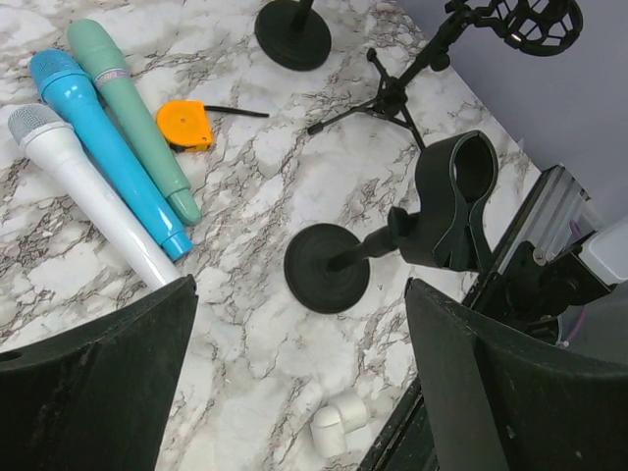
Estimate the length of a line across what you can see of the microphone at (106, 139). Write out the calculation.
Actual size ≈ 23.1 cm
Edge pixels: (37, 53), (191, 246)
Size in pixels = sqrt((191 - 37)^2 + (246 - 53)^2) = 247 px
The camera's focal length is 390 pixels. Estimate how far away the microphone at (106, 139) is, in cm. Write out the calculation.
Distance from the camera = focal length * actual size / size in pixels = 390 * 23.1 / 247 = 36.5 cm
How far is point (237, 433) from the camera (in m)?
0.382
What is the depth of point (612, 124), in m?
0.620
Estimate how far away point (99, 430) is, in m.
0.084
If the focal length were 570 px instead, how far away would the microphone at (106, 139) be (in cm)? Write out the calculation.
Distance from the camera = focal length * actual size / size in pixels = 570 * 23.1 / 247 = 53.3 cm
